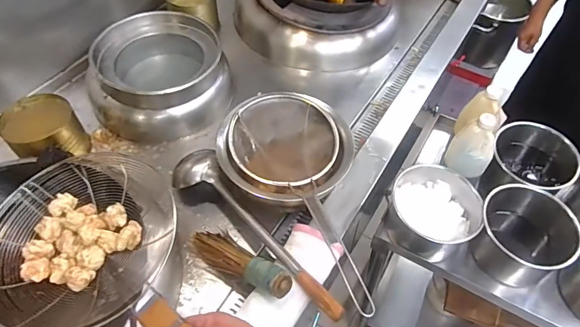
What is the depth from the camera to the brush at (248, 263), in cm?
81.2
